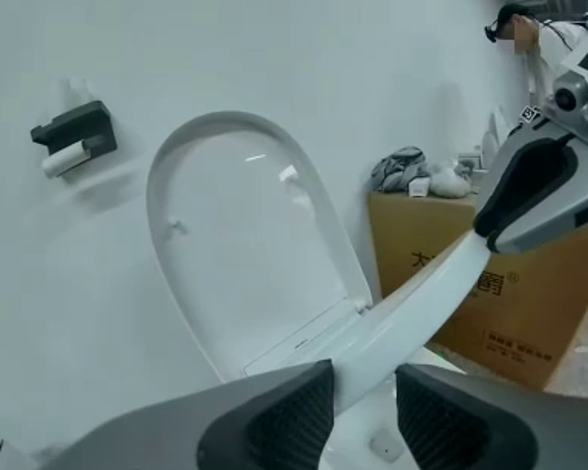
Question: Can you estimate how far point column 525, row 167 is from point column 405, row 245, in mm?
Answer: ~741 mm

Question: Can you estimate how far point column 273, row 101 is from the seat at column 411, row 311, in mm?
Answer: ~749 mm

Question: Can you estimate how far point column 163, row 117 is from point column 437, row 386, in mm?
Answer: ~739 mm

